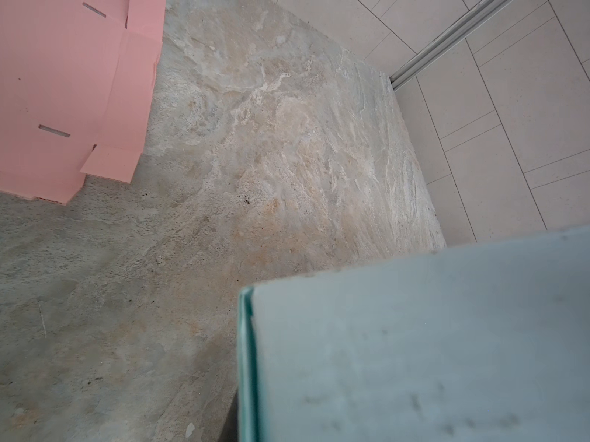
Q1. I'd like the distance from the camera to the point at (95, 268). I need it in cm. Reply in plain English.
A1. I'd say 17.5 cm.

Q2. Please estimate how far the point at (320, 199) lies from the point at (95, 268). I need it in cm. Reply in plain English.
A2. Roughly 30.3 cm.

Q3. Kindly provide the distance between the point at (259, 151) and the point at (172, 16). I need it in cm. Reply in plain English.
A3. Best guess: 19.0 cm.

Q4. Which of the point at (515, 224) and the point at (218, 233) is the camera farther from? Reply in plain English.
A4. My answer is the point at (515, 224).

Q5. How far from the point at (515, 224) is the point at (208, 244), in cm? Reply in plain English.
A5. 73.0 cm or so.

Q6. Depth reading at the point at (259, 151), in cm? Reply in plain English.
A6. Depth: 33.7 cm.

